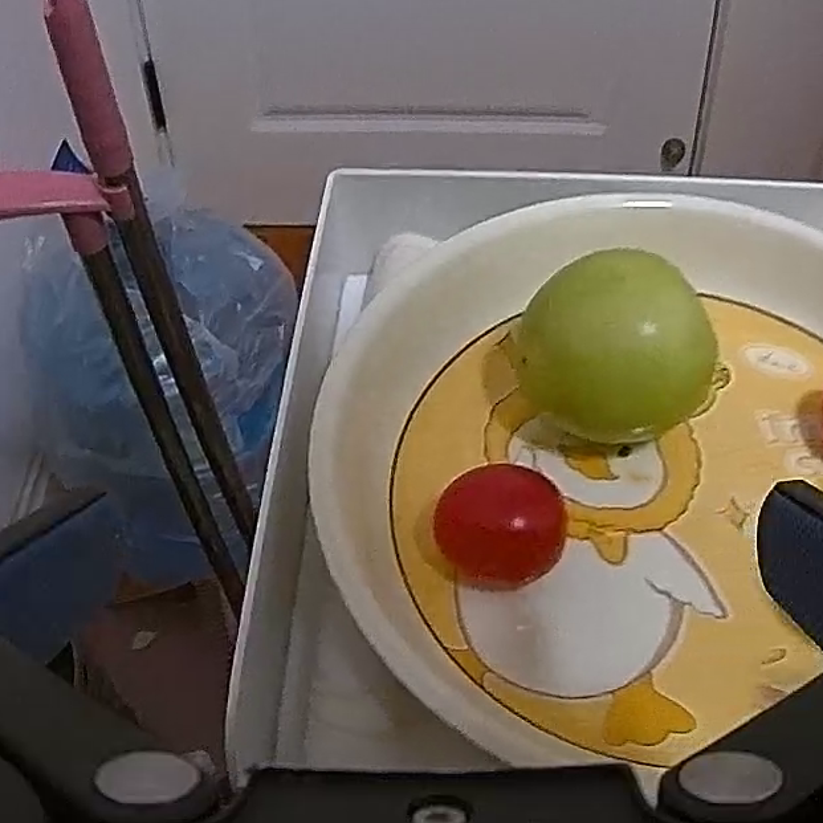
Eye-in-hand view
In this photo, which way must the plate at [648, 646] travel vertically to reach the red tomato at [501, 520]: up or down?
Up
To get to the plate at [648, 646] in this view, which way must the red tomato at [501, 520] slide, left or right?
Right
Is the red tomato at [501, 520] narrow enough to grasp if the fingers open to 70 millimeters? True or false?
True
